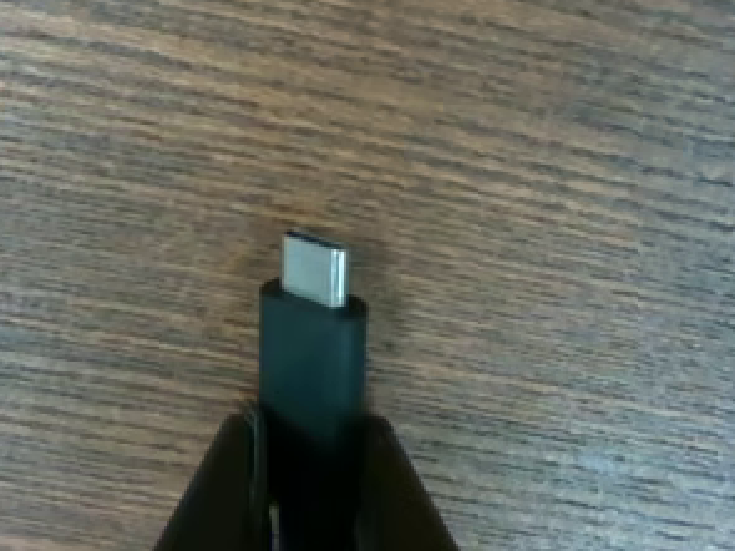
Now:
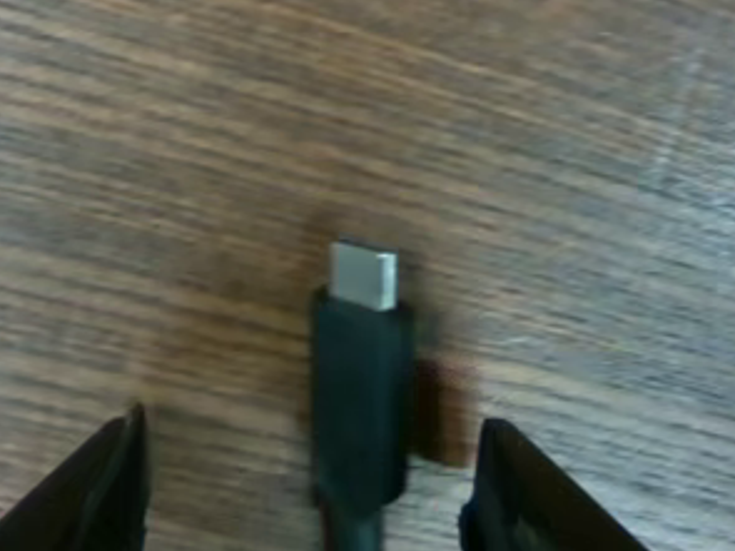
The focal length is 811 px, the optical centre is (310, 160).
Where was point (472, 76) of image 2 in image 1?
[664, 420]
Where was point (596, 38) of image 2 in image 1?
out of view
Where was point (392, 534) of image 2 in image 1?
out of view
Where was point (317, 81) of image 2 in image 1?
[523, 434]
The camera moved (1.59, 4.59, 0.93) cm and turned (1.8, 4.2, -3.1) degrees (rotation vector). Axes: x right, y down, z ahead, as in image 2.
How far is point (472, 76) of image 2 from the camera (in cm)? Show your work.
Same point in image 1: (664, 420)
Lens distortion: small
With the camera's turn undone = (664, 420) rotated by (-1.8, -4.2, 3.1) degrees = (584, 458)
Shift in y = 458 - 76 = 382 px
Pixels from centre = 458 - 160 = 298 px
Depth = (focal length · move down - pixels from centre · move ahead) / shift = (811 · 4.59 - 298 · 0.93) / 382 = (3722.49 - 277.14) / 382 = 3445.35 / 382 = 9.0 cm
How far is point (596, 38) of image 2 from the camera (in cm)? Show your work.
Same point in image 1: out of view, so can't triangulate
Estimated depth ≈ 9.0 cm
